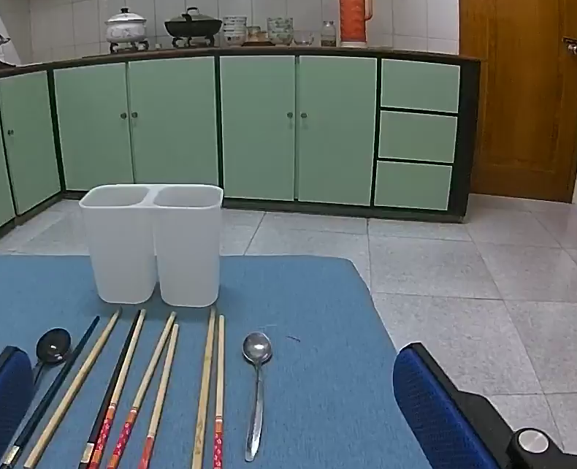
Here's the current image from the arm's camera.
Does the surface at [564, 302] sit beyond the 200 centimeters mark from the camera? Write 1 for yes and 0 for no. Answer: 0
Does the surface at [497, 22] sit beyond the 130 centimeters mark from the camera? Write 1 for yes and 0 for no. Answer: 1
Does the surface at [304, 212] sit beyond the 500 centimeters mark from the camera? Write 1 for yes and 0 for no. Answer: 0
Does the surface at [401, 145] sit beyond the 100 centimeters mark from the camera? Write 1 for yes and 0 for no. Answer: 1
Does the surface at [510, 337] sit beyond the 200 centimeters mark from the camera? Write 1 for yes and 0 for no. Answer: 0
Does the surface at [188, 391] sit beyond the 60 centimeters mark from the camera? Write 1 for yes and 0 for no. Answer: 0
